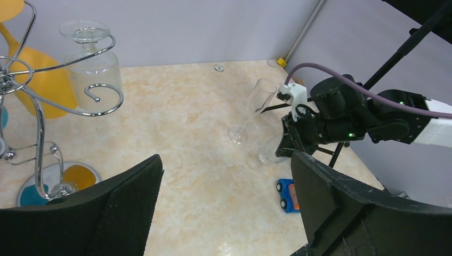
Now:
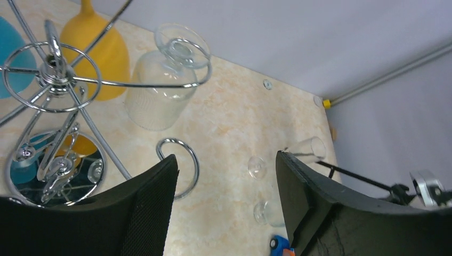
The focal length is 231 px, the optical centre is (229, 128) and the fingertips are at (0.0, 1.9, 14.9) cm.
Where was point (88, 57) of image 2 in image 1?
[18, 60]
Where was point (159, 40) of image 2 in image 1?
[64, 32]
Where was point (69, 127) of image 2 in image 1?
[42, 145]
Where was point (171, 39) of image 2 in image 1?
[75, 31]
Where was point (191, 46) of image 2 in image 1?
[91, 29]
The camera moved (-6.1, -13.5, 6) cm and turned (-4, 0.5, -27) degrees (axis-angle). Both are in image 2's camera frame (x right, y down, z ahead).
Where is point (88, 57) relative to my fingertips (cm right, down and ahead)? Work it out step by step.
In image 1: (18, 60)
Lens distortion: small
Corrected for the turn = (18, 60) rotated by (4, -0.5, 27) degrees = (66, -52)
Shift in y = -52 - 57 = -109 px
Pixels from centre = -52 - 128 = -180 px
Depth = (focal length × move down - pixels from centre × move ahead) / shift = (231 × (-13.5) - (-180) × 6) / (-109) = (-3118.5 - (-1080)) / (-109) = -2038.5 / (-109) = 18.7 cm
Right of the camera ≈ -11.6 cm
Down from the camera ≈ -5.7 cm
Offset = (right, down, depth) - fingertips = (-11.6, -5.7, 18.7) - (0.0, 1.9, 14.9) = (-11.6, -7.6, 3.8) cm
Between the fingers? no
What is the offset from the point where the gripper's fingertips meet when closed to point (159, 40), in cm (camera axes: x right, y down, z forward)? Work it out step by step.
In image 1: (64, 32)
Lens distortion: small
Corrected for the turn = (64, 32) rotated by (4, -0.5, 27) degrees = (122, -57)
Shift in y = -57 - 40 = -97 px
Pixels from centre = -57 - 128 = -185 px
Depth = (focal length × move down - pixels from centre × move ahead) / shift = (231 × (-13.5) - (-185) × 6) / (-97) = (-3118.5 - (-1110)) / (-97) = -2008.5 / (-97) = 20.7 cm
Right of the camera = (x - centre x) × depth / focal length = (159 - 229) × 20.7 / 231 = -6.3 cm
Down from the camera = (y - centre y) × depth / focal length = (40 - 128) × 20.7 / 231 = -7.9 cm
Offset = (right, down, depth) - fingertips = (-6.3, -7.9, 20.7) - (0.0, 1.9, 14.9) = (-6.3, -9.8, 5.8) cm
Between the fingers? no
